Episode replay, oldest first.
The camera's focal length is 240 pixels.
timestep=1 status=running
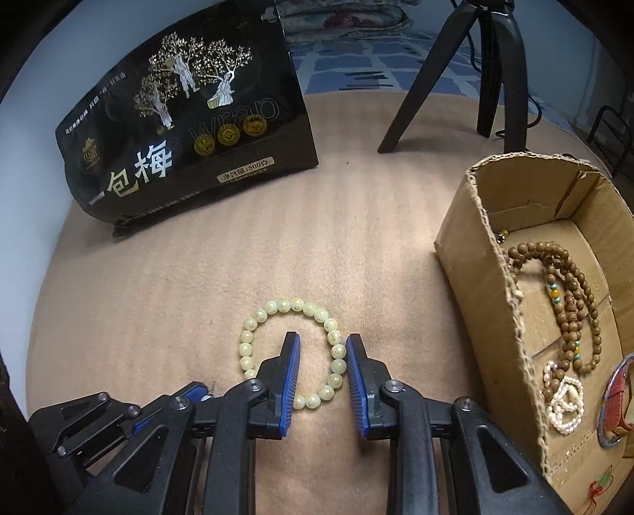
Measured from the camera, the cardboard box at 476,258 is 80 mm away.
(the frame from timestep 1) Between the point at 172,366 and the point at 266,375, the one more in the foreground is the point at 266,375.
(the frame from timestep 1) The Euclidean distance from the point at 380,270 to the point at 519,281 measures 89 mm.
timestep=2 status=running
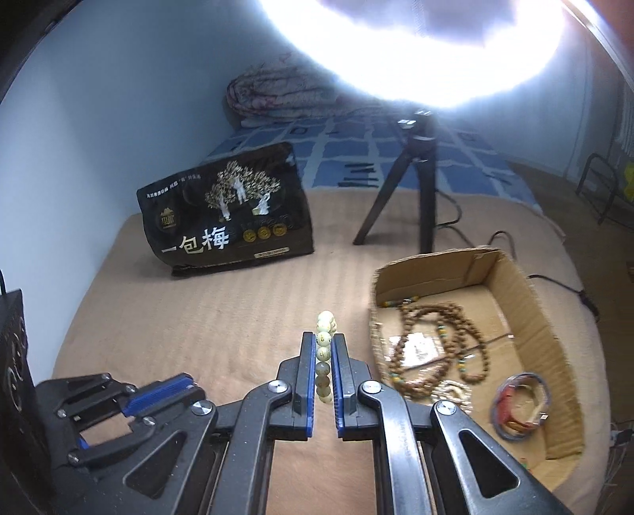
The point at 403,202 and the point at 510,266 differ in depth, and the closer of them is the point at 510,266.
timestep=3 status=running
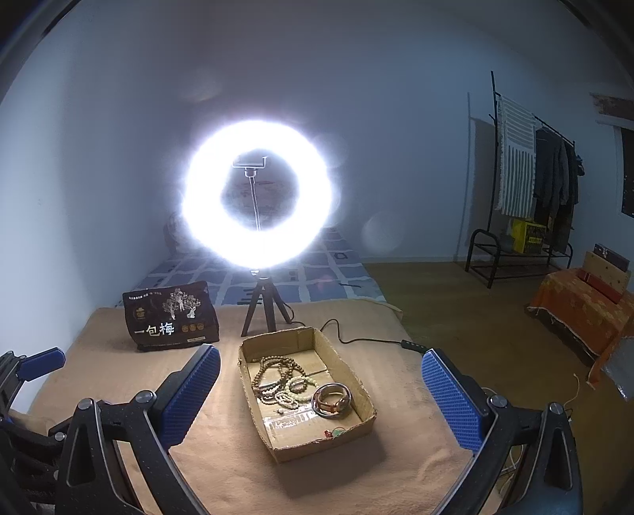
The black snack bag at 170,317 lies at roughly 500 mm from the camera.
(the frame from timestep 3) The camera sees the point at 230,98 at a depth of 1276 mm.
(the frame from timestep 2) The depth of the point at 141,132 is 461 mm.
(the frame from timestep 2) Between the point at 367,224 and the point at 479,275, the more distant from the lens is the point at 367,224.
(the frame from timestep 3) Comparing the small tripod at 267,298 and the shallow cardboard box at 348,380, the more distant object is the small tripod.
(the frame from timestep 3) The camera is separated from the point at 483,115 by 1462 mm.
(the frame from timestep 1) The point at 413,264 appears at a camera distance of 136 mm.
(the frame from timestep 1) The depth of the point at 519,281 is 109 mm.
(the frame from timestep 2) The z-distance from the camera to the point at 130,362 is 257 mm.
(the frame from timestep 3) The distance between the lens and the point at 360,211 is 1749 mm.
